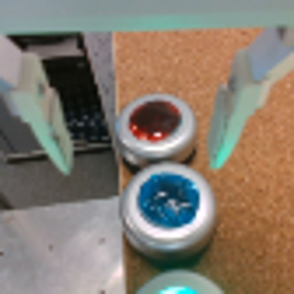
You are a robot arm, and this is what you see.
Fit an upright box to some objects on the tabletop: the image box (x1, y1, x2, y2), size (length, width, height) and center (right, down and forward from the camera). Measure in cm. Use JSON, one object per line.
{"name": "silver jar with blue top", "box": [122, 161, 217, 259], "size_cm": [6.7, 6.3, 4.4], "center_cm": [1.7, 4.8, 26.6]}
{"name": "silver jar with red top", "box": [116, 94, 196, 168], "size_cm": [6.3, 5.9, 4.2], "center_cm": [0.9, -0.8, 31.0]}

